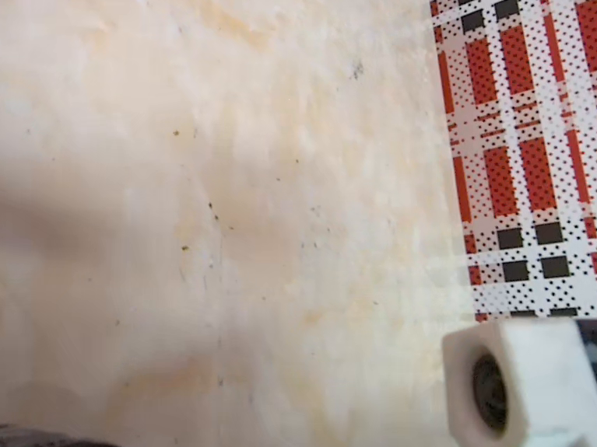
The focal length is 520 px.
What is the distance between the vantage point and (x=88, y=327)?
0.14 meters

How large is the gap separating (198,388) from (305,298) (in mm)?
84

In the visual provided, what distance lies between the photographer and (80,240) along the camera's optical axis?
0.479 ft

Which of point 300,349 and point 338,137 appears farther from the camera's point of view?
point 338,137

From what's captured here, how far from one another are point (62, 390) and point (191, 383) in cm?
5.2

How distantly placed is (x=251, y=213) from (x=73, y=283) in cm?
9.6

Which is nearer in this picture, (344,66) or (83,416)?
(83,416)

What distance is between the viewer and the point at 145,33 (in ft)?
0.60

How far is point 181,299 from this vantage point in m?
0.18

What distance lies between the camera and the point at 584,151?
552mm

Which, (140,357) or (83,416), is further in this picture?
(140,357)

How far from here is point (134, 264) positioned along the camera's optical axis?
0.534 feet

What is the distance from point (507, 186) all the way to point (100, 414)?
520mm

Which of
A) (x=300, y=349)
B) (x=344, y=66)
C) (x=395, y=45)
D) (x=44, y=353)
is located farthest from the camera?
(x=395, y=45)

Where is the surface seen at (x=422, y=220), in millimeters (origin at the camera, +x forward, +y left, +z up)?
(422, -89, 3)

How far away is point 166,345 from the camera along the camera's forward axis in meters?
0.17

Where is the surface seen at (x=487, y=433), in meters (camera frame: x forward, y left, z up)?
(0.148, -0.047, -0.051)

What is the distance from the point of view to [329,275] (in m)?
0.28

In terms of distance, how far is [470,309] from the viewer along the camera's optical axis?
19.63 inches

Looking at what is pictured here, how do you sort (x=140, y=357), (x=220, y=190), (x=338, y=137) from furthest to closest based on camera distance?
(x=338, y=137), (x=220, y=190), (x=140, y=357)

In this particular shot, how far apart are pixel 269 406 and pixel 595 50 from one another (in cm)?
50.1

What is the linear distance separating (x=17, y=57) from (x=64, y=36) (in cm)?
2.0

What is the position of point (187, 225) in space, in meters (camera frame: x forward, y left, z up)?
(0.188, 0.042, -0.001)
